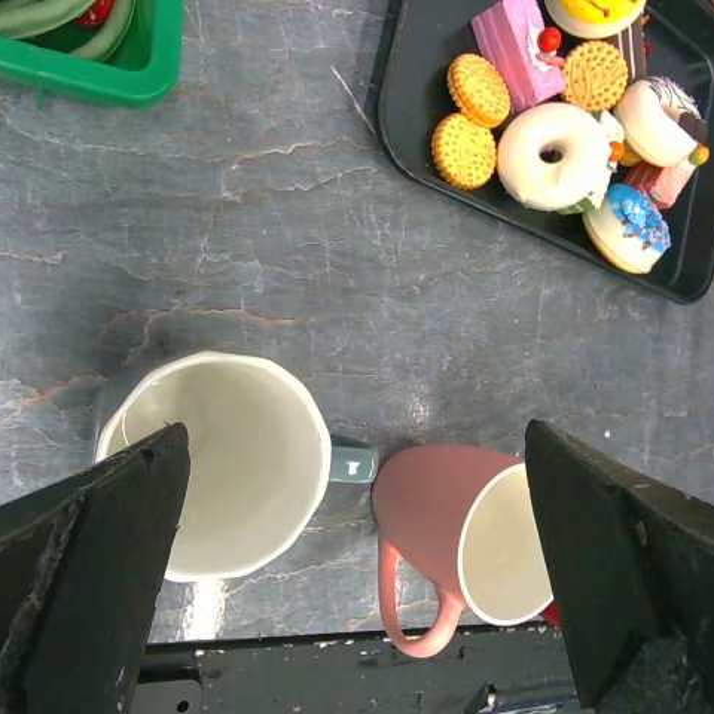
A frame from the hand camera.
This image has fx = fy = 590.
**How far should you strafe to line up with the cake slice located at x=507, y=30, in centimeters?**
9.4 centimeters to the right.

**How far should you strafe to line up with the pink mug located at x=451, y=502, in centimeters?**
4.6 centimeters to the right.

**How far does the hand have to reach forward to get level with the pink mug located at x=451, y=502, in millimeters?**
Roughly 51 millimeters.

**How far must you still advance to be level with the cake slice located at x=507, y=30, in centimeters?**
Roughly 30.8 centimeters.

